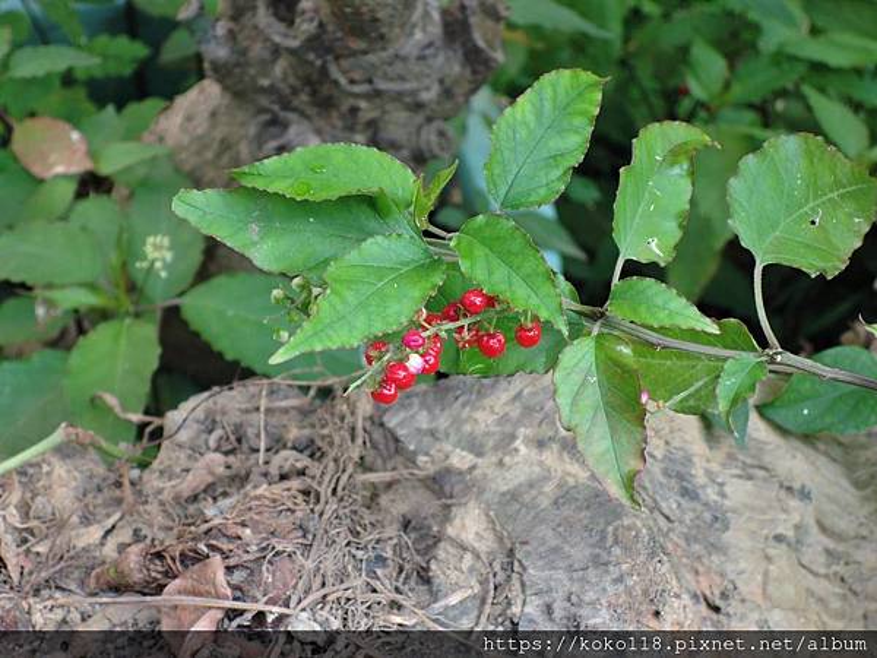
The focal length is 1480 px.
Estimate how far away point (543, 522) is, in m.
0.508
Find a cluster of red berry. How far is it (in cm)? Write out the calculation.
Location: (434, 342)
Opposite edges: (369, 364), (537, 319)
Span in pixels = √((537 − 369)² + (364 − 319)²) = 174 px
True span ≈ 5.3 cm
Depth = focal length × true span / span in pixels = 1480 × 5.3 / 174 = 45.1 cm
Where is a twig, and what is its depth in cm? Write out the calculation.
Location: (173, 603)
Opposite edges: (50, 600), (295, 611)
Span in pixels = √((295 − 50)² + (611 − 600)²) = 245 px
True span ≈ 7.9 cm
Depth = focal length × true span / span in pixels = 1480 × 7.9 / 245 = 47.7 cm
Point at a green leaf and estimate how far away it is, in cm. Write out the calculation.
Location: (284, 227)
Opposite edges: (176, 212), (407, 230)
Span in pixels = √((407 − 176)² + (230 − 212)²) = 232 px
True span ≈ 7.1 cm
Depth = focal length × true span / span in pixels = 1480 × 7.1 / 232 = 45.3 cm
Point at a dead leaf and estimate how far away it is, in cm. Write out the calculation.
Location: (50, 148)
Opposite edges: (12, 133), (94, 165)
Span in pixels = √((94 − 12)² + (165 − 133)²) = 88 px
True span ≈ 4.1 cm
Depth = focal length × true span / span in pixels = 1480 × 4.1 / 88 = 69.0 cm
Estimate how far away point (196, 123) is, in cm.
74.5
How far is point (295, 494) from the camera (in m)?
0.521
